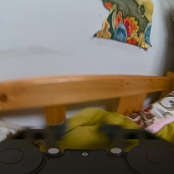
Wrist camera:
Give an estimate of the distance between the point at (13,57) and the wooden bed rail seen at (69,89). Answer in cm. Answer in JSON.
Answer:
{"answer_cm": 15.8}
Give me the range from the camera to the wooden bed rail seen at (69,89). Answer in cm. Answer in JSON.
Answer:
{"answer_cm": 21.4}
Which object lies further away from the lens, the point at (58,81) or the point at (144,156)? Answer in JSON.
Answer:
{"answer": "point at (58,81)"}
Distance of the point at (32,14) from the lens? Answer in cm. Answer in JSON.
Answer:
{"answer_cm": 18.2}
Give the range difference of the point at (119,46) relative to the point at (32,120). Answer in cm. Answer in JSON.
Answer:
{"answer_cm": 7.0}
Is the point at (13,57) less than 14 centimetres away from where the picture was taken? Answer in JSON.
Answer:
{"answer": false}
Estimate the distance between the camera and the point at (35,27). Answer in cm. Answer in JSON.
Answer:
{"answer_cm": 19.9}
